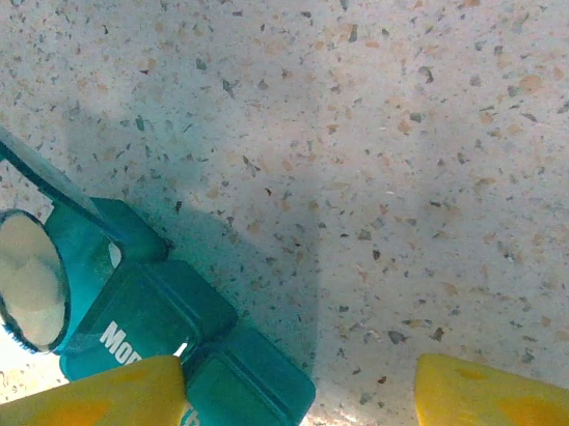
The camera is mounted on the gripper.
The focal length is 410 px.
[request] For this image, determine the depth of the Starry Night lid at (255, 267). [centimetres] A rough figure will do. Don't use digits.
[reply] Not in frame.
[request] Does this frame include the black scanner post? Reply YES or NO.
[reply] NO.
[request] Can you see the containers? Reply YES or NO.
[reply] YES.
